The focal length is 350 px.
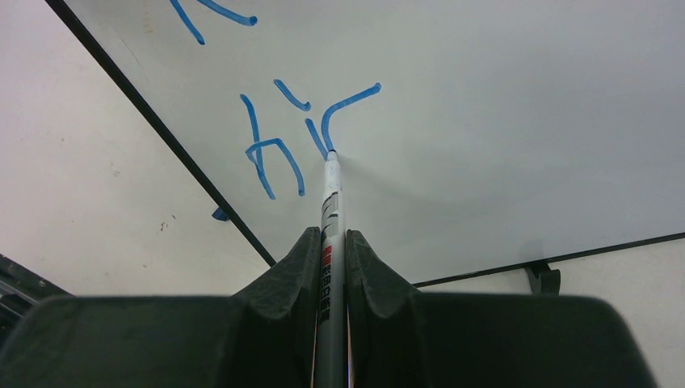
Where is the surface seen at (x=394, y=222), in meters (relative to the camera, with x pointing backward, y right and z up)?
(-0.219, 0.034, -0.018)

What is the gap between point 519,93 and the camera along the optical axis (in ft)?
0.512

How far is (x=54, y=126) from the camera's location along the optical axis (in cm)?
40.0

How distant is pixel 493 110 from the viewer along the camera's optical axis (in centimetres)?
16.1

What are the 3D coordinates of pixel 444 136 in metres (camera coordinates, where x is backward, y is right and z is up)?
(-0.172, 0.051, 0.028)

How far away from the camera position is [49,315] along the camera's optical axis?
1.24 inches

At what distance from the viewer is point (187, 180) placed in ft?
1.157

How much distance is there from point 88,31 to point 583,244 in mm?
305

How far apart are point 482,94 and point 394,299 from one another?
0.379ft

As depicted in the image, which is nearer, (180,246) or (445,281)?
(445,281)

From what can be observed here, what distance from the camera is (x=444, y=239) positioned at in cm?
23.3

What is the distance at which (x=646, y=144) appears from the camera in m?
0.181

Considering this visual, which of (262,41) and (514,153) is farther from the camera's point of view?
(514,153)

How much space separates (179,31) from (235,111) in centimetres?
3.8

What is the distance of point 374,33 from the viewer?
0.442 ft

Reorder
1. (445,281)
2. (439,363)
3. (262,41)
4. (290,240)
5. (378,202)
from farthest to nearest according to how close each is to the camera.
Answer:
(445,281)
(290,240)
(378,202)
(262,41)
(439,363)

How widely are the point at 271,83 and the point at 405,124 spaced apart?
64 mm
